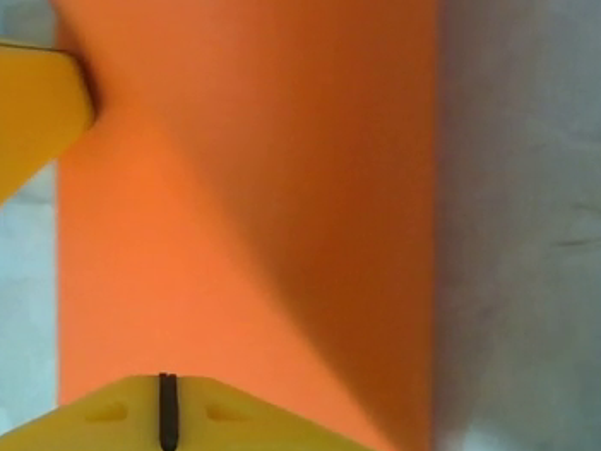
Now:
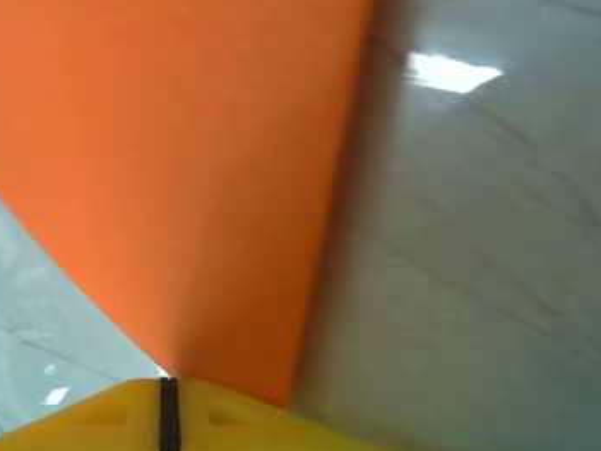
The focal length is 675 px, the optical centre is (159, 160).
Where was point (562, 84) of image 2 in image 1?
out of view
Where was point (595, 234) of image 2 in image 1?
out of view
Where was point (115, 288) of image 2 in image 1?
out of view
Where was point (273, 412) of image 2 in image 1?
on the gripper
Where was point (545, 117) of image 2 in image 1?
out of view
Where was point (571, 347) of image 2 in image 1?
out of view
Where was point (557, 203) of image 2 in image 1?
out of view
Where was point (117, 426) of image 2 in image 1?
on the gripper
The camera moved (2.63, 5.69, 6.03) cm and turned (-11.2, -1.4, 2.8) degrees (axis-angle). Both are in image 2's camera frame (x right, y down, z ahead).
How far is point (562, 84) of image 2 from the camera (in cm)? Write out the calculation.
Same point in image 1: out of view, so can't triangulate
Depth ≈ 4.8 cm
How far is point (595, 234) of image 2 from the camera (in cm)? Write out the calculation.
Same point in image 1: out of view, so can't triangulate
Depth ≈ 5.1 cm
